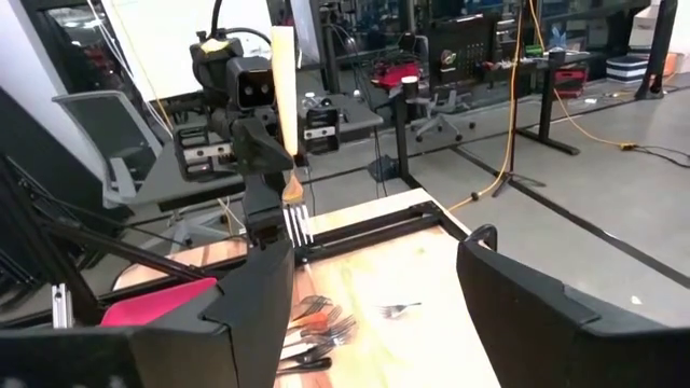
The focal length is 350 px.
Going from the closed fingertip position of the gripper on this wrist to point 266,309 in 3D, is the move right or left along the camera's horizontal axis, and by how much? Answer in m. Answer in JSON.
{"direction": "left", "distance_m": 0.029}

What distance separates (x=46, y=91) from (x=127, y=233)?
49.24 inches

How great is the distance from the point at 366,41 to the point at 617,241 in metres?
2.71

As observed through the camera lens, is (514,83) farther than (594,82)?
No

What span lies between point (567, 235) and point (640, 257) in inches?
13.50

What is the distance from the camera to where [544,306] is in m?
0.07

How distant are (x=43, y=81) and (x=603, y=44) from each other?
18.862 ft

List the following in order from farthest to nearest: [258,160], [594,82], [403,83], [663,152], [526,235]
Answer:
[594,82] → [663,152] → [403,83] → [526,235] → [258,160]

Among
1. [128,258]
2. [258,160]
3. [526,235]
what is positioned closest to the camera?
[258,160]

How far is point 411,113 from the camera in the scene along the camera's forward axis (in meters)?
3.75

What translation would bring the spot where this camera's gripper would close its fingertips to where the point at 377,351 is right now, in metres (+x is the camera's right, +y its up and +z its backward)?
(0.029, -0.218, -0.409)

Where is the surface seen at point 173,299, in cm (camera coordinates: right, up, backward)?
(-32.4, -19.1, -62.8)

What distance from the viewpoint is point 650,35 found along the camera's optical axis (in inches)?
158.28

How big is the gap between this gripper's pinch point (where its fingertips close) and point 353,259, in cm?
62.6

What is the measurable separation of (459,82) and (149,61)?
226.2cm

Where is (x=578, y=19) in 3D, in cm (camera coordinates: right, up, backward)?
(260.4, 199.3, -396.4)

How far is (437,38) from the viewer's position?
6.981 feet

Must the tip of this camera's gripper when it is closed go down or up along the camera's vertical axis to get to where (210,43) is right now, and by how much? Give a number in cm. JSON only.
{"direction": "up", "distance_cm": 18.8}

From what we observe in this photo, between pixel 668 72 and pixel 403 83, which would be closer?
pixel 403 83

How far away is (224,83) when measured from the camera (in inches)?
16.02

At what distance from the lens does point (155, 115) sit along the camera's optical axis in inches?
106.27

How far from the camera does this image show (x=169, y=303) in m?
0.63

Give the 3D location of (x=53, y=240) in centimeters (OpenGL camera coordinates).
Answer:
(-49.6, -7.9, -57.3)

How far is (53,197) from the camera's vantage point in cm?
237.7

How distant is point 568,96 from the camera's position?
397.2cm

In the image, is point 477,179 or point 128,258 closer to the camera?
point 128,258

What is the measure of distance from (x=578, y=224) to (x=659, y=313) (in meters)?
0.69
